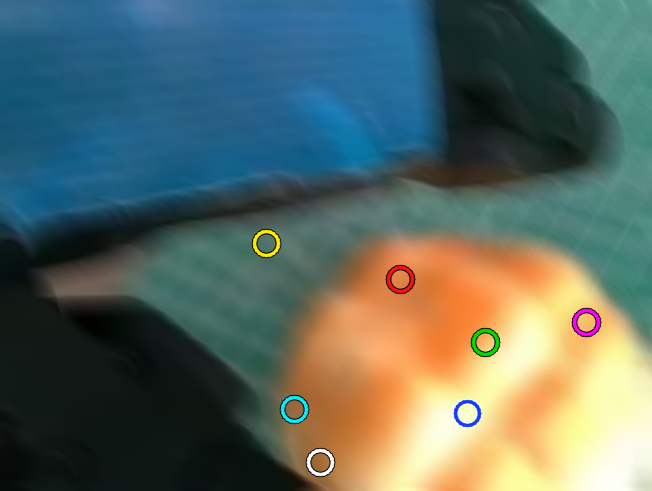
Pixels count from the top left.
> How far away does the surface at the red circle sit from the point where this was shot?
about 158 millimeters
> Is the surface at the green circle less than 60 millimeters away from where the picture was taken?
nope
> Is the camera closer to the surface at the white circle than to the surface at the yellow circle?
yep
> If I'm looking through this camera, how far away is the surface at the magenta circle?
about 147 millimeters
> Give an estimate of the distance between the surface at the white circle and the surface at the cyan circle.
about 13 millimeters
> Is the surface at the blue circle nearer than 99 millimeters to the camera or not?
nope
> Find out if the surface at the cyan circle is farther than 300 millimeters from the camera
nope
